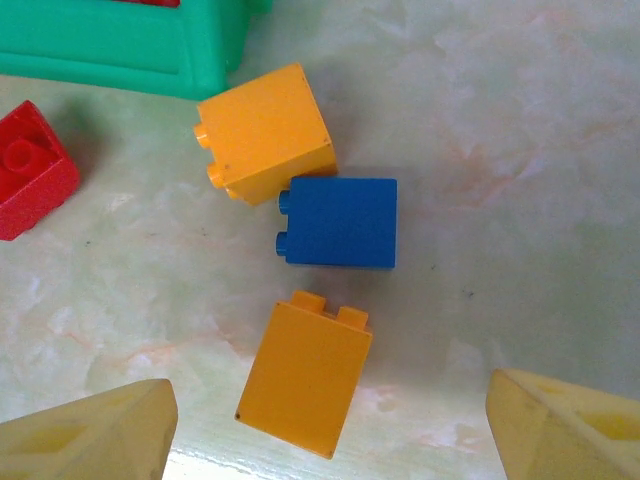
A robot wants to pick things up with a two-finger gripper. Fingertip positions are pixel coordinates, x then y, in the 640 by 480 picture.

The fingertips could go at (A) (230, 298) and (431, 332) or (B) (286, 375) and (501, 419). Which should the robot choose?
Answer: A

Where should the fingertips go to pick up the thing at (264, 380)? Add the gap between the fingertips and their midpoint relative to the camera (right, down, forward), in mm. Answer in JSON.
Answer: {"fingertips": [[246, 332], [389, 385]], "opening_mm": 55, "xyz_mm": [-3, 42, 139]}

